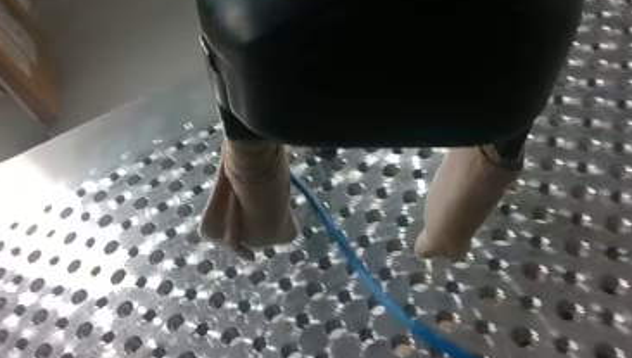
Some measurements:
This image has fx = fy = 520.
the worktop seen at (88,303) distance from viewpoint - 9.9 inches
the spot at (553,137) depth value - 9.7 inches
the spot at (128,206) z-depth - 11.3 inches
